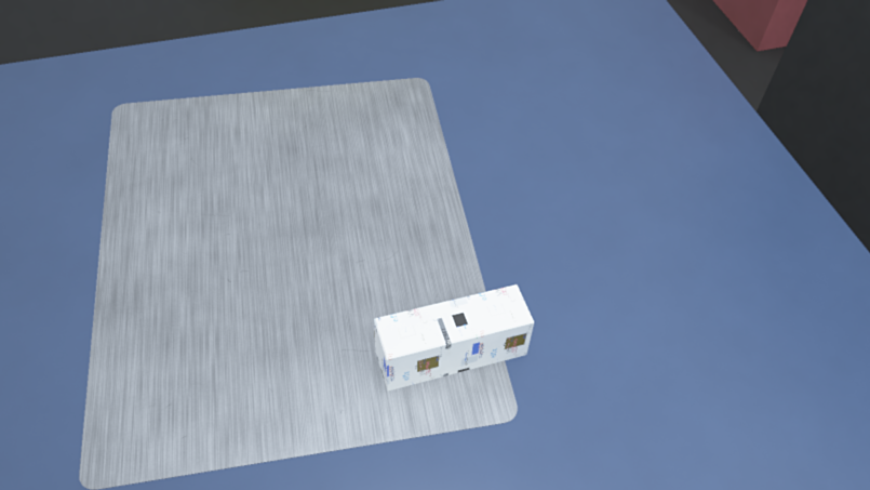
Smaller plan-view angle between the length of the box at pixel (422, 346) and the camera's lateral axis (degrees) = 17
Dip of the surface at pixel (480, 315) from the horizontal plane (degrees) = 0
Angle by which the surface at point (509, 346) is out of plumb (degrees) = 0
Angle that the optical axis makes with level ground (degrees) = 51
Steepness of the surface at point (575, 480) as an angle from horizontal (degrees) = 0
